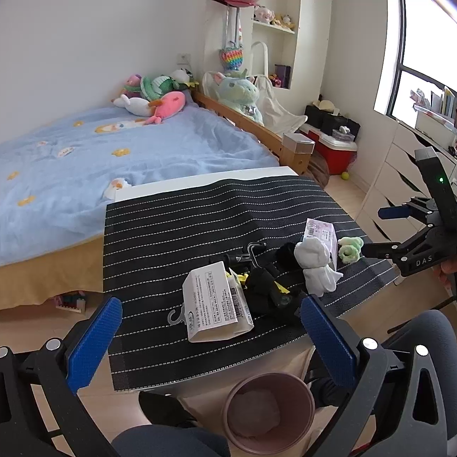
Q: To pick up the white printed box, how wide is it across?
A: approximately 0.059 m
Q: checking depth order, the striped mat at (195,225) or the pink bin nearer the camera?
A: the striped mat
